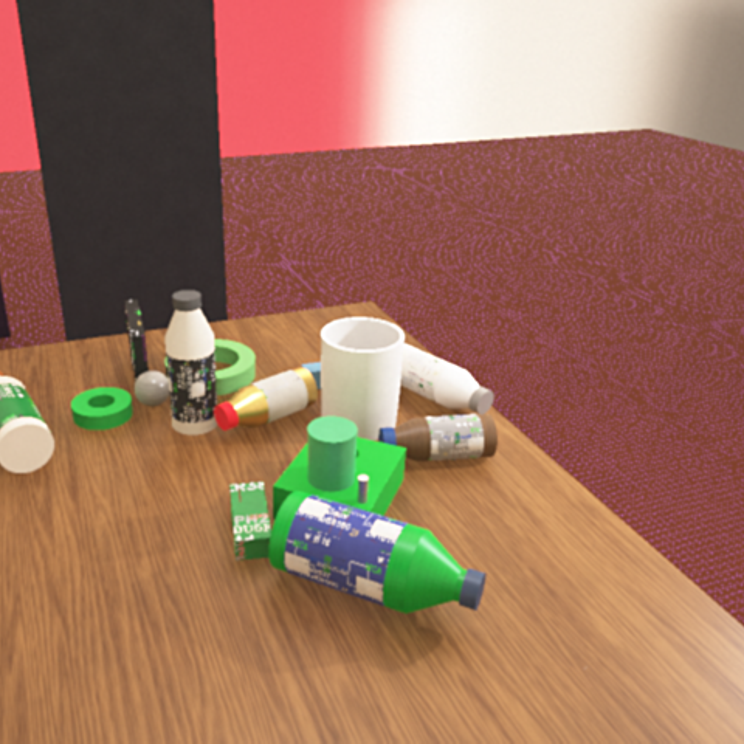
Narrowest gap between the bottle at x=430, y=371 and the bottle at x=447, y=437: 3.6 cm
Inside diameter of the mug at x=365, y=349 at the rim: 8.4 cm
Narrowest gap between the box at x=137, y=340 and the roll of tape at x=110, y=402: 2.5 cm
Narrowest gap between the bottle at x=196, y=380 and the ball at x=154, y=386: 2.2 cm
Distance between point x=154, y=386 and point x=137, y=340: 6.4 cm
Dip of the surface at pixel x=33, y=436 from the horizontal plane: 90°
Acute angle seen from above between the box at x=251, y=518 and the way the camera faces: 14°
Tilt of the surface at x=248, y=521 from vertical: 90°
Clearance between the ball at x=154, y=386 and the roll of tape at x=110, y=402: 0.6 cm
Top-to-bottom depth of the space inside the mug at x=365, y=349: 10.9 cm
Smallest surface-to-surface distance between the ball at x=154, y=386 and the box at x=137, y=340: 0.9 cm
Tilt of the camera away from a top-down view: 63°
